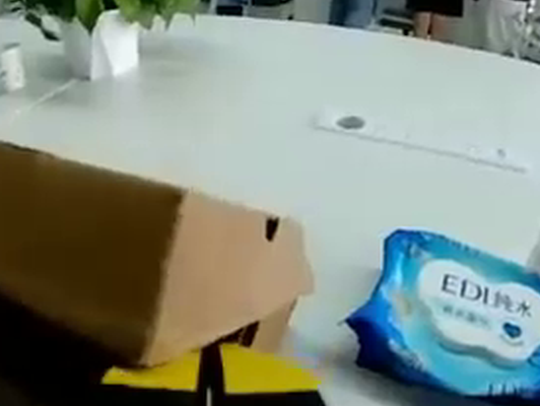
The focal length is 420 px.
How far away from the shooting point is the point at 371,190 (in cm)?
42.2

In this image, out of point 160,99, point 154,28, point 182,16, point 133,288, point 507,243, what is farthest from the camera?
point 182,16

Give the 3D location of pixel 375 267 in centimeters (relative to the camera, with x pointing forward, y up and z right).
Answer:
(33.4, -5.4, 8.7)

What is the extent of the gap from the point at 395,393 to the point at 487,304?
0.277 feet

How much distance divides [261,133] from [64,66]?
0.516 metres

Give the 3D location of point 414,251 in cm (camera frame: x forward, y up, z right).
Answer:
(29.2, -3.7, 10.7)

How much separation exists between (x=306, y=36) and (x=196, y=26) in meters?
0.306

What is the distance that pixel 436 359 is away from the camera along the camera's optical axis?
0.733 ft

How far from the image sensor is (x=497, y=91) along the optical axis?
679 mm

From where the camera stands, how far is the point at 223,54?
2.625 feet

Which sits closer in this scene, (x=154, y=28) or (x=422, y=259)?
(x=422, y=259)

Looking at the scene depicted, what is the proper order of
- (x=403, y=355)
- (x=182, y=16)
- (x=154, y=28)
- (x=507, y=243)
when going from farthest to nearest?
(x=182, y=16) → (x=154, y=28) → (x=507, y=243) → (x=403, y=355)

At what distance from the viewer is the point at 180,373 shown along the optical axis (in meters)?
0.094

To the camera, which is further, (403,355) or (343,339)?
(343,339)

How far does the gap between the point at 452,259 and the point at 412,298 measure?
0.054 meters

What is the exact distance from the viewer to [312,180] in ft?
1.421

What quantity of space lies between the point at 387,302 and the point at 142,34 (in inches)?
37.58

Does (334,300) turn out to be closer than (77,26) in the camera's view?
Yes

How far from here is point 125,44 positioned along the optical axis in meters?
0.676

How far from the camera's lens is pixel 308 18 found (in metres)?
3.106

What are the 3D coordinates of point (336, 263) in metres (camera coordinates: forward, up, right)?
(0.337, -0.050, 0.055)

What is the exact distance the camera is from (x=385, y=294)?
9.95 inches

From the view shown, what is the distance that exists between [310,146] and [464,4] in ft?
8.614
